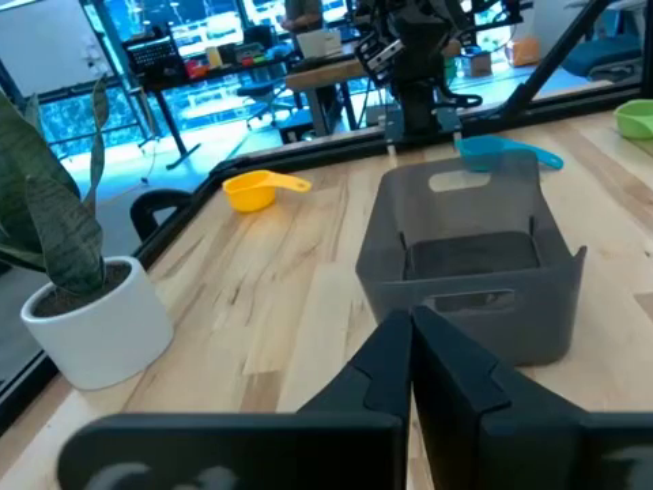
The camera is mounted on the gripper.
Question: Which lies at the greater depth: the point at (x=457, y=128) or the point at (x=633, y=162)?
(A) the point at (x=457, y=128) (B) the point at (x=633, y=162)
Answer: A

Question: Which lies at the greater depth: the point at (x=421, y=177) or the point at (x=218, y=255)?
(A) the point at (x=218, y=255) (B) the point at (x=421, y=177)
Answer: A

Question: Which lies at the greater depth: the point at (x=495, y=195) or the point at (x=612, y=120)?
(A) the point at (x=612, y=120) (B) the point at (x=495, y=195)
Answer: A

Question: In three-dimensional space, how far apart are the point at (x=421, y=177) and the point at (x=633, y=162)?
(A) 45.8 centimeters (B) 27.8 centimeters
Answer: B

Question: how far away is the point at (x=611, y=360) from the camera in this shot
(A) 40.2 centimeters (B) 62.9 centimeters (C) 16.4 centimeters (D) 25.7 centimeters
Answer: D

Question: Taking depth into account, what's the distance between the point at (x=611, y=360) and the point at (x=612, y=120)?
(A) 51.8 centimeters (B) 87.0 centimeters
Answer: A

